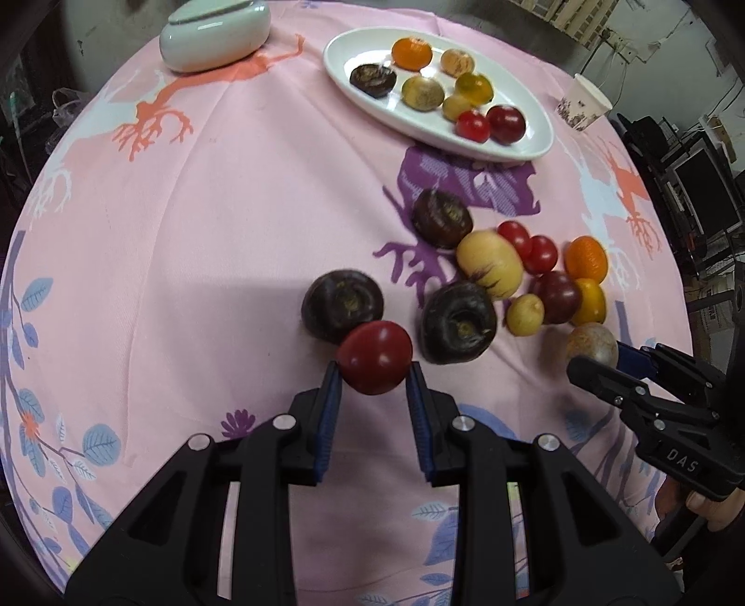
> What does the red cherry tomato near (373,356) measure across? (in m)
Looks like 0.031 m.
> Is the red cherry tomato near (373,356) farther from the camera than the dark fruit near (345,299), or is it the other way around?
The dark fruit is the more distant one.
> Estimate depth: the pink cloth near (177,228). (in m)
The depth is 0.151 m.
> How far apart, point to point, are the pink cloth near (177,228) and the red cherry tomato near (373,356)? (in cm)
Around 15.1 cm, point to point.
